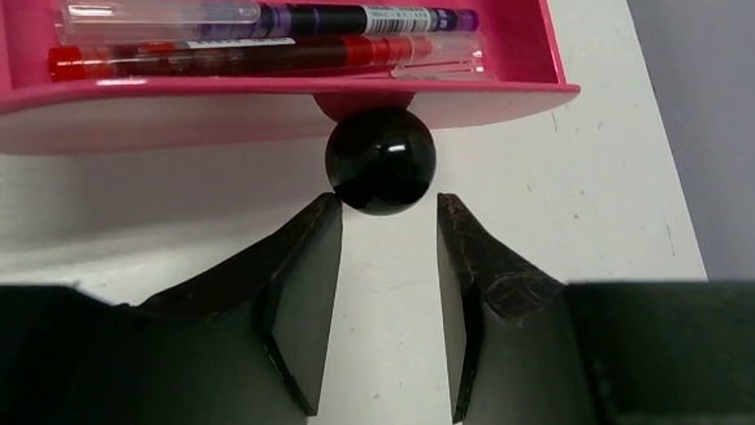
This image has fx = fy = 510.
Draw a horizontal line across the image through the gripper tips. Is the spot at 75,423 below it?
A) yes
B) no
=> A
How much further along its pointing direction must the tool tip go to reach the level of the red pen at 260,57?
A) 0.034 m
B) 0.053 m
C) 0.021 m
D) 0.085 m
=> C
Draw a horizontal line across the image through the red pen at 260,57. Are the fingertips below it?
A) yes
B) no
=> A
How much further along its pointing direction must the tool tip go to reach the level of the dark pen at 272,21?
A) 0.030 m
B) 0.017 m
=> A
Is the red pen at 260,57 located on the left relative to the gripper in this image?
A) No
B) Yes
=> B
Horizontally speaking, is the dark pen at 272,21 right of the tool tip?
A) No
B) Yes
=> A
